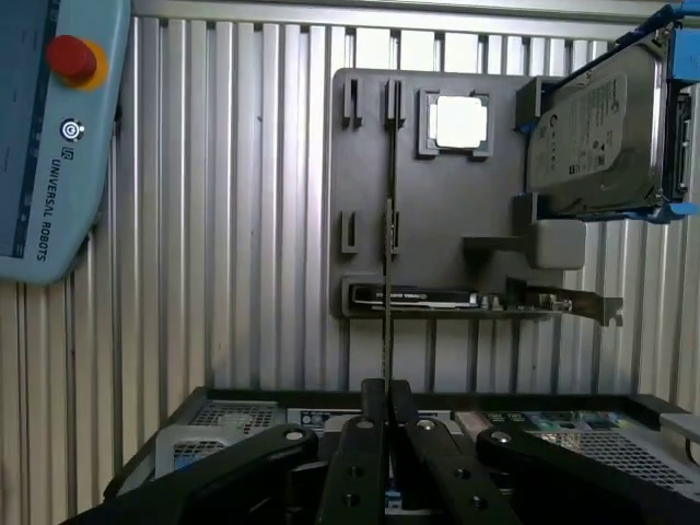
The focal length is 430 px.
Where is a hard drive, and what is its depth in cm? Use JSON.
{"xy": [606, 150], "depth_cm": 27.6}
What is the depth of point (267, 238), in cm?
37.9
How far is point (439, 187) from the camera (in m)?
0.379
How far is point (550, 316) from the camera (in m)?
0.399
